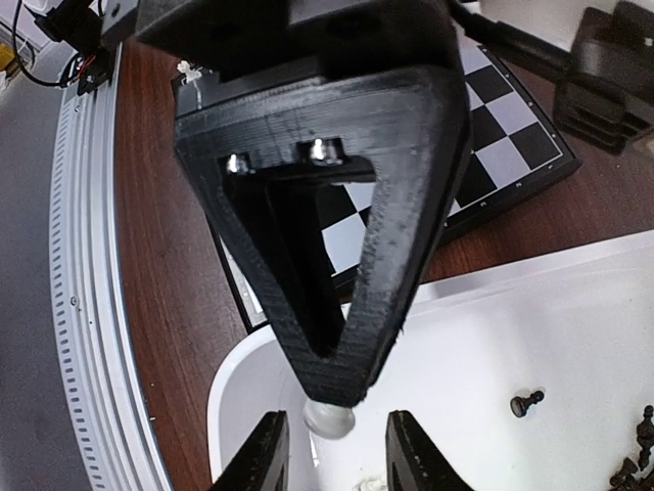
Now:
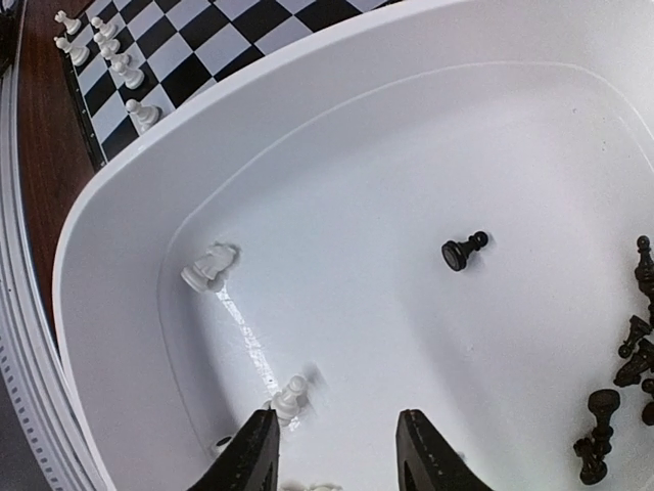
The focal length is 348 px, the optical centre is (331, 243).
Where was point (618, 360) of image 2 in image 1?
[608, 486]
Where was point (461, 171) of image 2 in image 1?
[538, 343]
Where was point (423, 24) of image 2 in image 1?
[562, 273]
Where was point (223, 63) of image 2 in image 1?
[369, 202]
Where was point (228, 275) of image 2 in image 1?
hidden
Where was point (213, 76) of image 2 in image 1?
[358, 211]
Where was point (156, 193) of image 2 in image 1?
hidden
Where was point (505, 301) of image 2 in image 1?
[542, 438]
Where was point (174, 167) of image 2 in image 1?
hidden
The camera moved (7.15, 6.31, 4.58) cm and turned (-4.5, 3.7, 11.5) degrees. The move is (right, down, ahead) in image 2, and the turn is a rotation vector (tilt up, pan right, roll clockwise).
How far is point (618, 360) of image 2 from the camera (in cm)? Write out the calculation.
Same point in image 1: (608, 486)
Lens distortion: too large to triangulate
Estimated depth ≈ 14.5 cm
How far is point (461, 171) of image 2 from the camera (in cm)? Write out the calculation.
Same point in image 1: (538, 343)
Lens distortion: too large to triangulate
Estimated depth ≈ 17.4 cm
